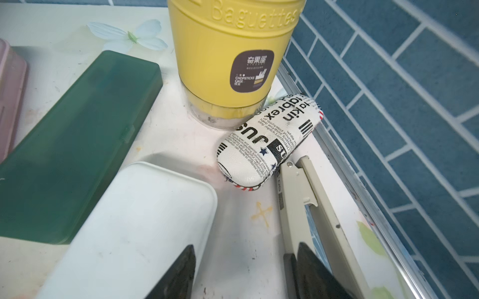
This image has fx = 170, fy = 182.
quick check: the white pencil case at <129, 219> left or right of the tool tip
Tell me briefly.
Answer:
From what I can see, left.
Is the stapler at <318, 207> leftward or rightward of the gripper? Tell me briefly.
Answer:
Right, judging by the image.
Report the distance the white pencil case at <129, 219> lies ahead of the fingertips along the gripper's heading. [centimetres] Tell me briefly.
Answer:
3.2 cm more.
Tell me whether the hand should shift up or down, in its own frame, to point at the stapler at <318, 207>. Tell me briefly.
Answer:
Move down.
